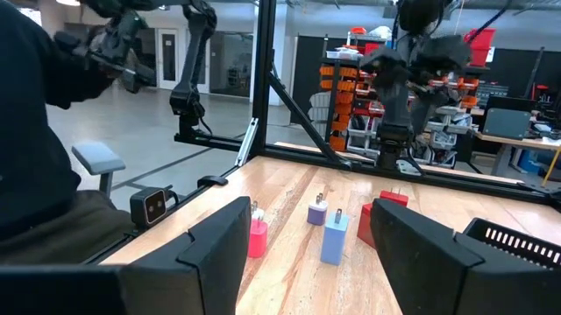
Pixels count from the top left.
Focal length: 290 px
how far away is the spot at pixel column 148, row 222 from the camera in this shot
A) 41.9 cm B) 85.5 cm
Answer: A
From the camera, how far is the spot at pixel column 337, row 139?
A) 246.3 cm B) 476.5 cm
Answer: A
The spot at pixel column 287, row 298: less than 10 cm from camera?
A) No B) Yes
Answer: A
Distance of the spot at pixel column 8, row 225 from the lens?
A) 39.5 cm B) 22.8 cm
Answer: A
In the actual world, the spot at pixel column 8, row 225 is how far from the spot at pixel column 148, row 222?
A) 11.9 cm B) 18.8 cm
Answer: B
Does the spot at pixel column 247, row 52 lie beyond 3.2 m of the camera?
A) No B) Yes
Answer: B
